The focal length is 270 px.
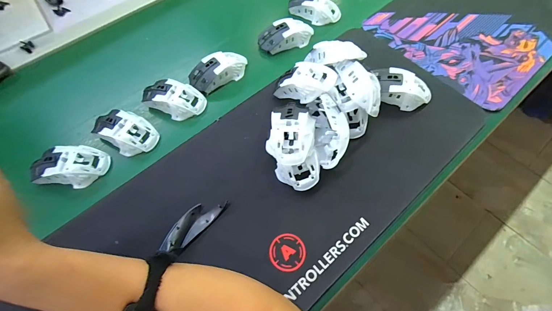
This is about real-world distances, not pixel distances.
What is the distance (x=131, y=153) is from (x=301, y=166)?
28.1 cm

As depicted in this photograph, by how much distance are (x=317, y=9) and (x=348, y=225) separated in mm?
441

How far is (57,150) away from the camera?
0.407 m

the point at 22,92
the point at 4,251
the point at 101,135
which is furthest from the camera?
the point at 22,92

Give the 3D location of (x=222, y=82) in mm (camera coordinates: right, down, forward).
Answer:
(-99, -135, 500)

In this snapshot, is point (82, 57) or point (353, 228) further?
point (82, 57)

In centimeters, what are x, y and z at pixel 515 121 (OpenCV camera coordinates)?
(112.6, -15.9, 126.3)

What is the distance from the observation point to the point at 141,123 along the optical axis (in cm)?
44.4

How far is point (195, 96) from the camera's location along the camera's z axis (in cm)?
47.6

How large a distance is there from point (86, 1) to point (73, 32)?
13.7cm

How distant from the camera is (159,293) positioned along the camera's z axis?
8.94 inches

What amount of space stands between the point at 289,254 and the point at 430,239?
2.970 ft

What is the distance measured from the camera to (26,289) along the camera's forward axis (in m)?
0.195

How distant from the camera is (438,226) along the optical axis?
41.33 inches

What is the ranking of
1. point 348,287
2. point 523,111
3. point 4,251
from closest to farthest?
point 4,251 → point 348,287 → point 523,111

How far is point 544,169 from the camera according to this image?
118.5 centimetres

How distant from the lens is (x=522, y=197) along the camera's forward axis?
1093mm

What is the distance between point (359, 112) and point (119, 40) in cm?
53.9

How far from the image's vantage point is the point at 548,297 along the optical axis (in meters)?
0.925

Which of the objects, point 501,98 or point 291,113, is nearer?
point 291,113

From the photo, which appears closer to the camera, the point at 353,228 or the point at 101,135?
the point at 353,228

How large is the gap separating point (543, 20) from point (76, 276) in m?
0.872

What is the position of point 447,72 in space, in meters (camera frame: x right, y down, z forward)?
(0.311, -0.150, 0.487)
